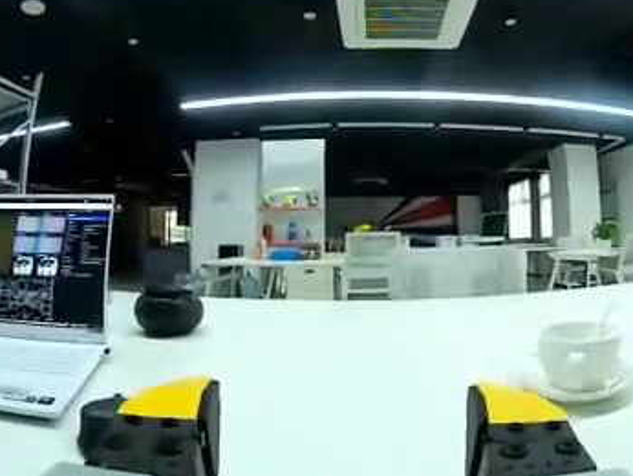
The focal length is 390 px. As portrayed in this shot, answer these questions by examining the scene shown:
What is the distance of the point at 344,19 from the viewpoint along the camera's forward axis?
238.8cm

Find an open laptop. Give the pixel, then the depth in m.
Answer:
[10,310], 0.455 m

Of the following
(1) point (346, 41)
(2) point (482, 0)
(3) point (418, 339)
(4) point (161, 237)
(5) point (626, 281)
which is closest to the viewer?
(3) point (418, 339)

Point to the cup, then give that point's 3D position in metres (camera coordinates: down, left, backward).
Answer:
[579,352], at (0.118, -0.256, -0.306)

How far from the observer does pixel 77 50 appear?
2685 mm

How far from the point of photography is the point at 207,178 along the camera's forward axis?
5539 millimetres

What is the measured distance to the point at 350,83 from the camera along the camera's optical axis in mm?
3699

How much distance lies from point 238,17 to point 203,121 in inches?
97.77

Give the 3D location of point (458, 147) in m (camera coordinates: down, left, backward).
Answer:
(-1.332, -2.110, -5.379)

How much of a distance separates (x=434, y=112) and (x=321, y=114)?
1.47 metres

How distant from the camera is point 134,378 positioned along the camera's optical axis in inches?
17.20

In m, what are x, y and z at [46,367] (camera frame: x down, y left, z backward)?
(0.166, 0.338, -0.378)

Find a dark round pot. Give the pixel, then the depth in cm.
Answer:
(165, 313), 65.6 cm

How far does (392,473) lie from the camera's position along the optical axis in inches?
9.92

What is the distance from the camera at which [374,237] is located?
10.406 ft

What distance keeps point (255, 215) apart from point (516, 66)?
3862mm

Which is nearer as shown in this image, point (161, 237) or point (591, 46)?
point (591, 46)

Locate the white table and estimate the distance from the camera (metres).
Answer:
(341, 354), 0.589 metres

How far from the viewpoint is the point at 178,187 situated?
540.1 centimetres

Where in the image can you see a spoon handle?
(604, 319)

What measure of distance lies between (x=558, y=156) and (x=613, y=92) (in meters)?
2.17

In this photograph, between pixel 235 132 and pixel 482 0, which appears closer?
pixel 482 0
